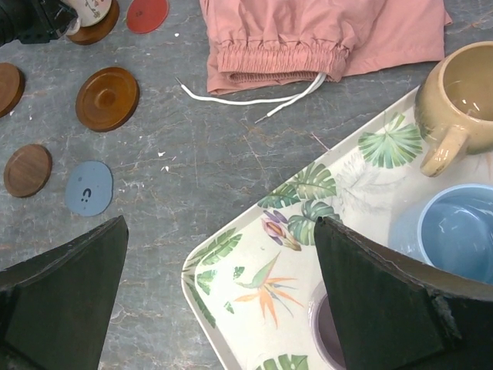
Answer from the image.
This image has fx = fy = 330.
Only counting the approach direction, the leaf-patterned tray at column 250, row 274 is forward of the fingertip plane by 8.7 centimeters.
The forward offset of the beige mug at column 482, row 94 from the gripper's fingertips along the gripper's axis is 21.9 centimeters.
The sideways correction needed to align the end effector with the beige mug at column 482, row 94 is 28.0 centimeters to the right.
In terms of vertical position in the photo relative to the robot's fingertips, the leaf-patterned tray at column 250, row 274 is further down.
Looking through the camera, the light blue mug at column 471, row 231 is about 33.8 centimeters away.
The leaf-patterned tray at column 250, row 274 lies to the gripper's right.
